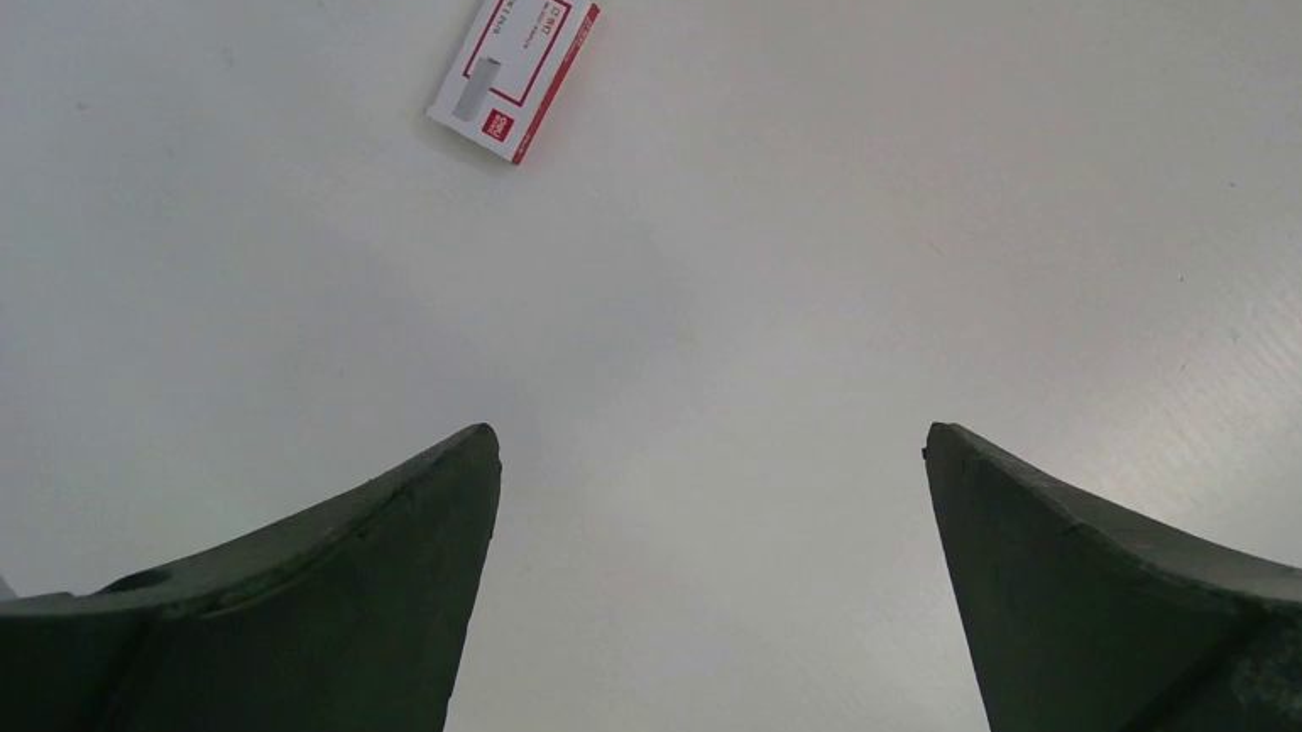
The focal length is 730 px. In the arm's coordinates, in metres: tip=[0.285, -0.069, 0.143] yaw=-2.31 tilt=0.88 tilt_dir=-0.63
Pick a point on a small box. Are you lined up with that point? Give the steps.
Small box: pixel (535, 21)
Going straight down, the gripper lands at: (764, 398)
Error right in the picture ≈ -0.085 m
Error up in the picture ≈ 0.145 m
Picture right, in the arm's axes = (cos(yaw), sin(yaw)) = (cos(-2.31), sin(-2.31)) = (-0.674, -0.739)
Picture up, in the arm's axes = (-sin(yaw), cos(yaw)) = (0.739, -0.674)
Move = error right × picture right + error up × picture up = -0.085 × (-0.674, -0.739) + 0.145 × (0.739, -0.674) = (0.164, -0.035) m
New position = tip + move = (0.285, -0.069) + (0.164, -0.035) = (0.449, -0.104) m
Length of the move = √(0.164² + (-0.035)²) = 0.168 m
Lined up (within 0.02 m)? 0.168 ≥ 0.02, so no
